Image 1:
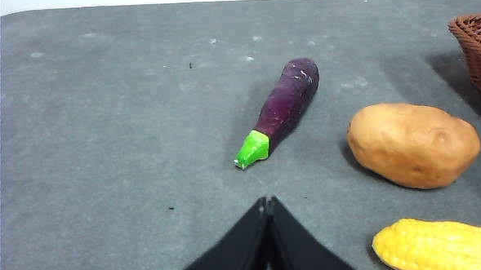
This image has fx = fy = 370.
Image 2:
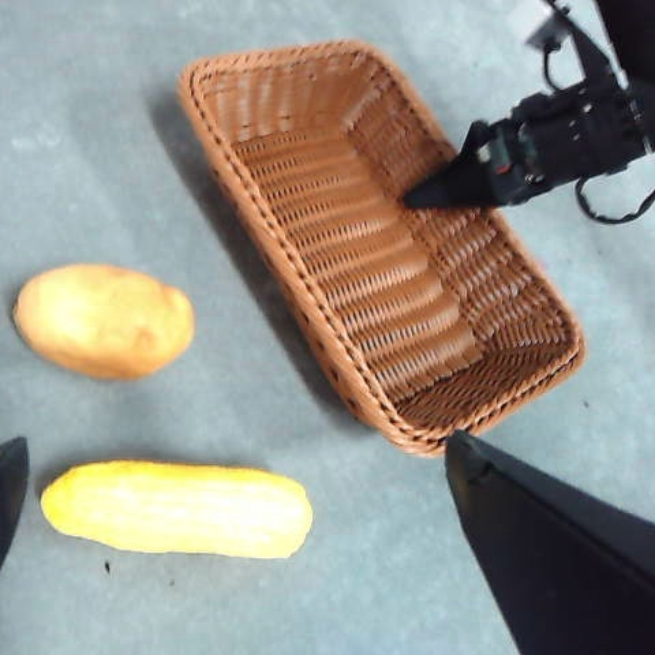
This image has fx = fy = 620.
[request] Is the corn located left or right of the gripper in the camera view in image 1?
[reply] right
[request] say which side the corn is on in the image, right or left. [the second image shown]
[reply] left
